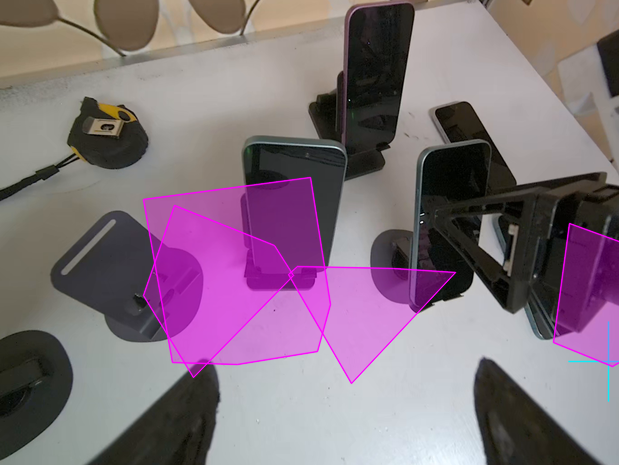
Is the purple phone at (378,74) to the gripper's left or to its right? right
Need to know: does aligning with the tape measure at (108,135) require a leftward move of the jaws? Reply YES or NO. YES
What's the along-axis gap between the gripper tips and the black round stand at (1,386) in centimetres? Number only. 8.6
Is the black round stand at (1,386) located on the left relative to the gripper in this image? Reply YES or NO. YES
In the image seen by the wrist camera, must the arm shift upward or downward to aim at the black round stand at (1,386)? down
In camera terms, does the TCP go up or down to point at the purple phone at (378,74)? up
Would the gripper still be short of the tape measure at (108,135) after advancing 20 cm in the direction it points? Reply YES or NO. YES
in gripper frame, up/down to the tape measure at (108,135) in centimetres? up by 0.6
